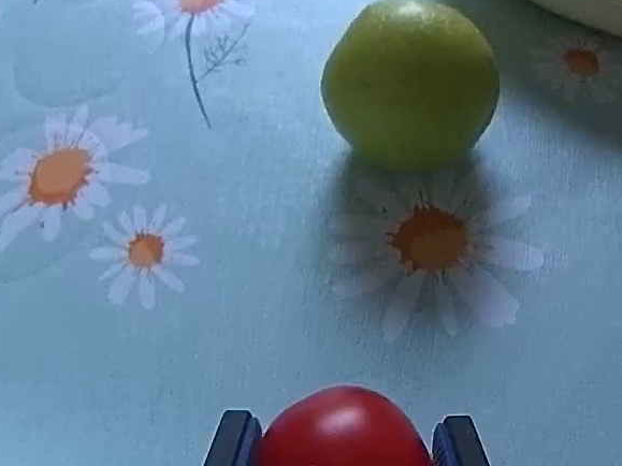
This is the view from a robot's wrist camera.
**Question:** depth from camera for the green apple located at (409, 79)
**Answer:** 17.7 centimeters

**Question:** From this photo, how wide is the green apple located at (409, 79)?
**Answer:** 4.9 centimeters

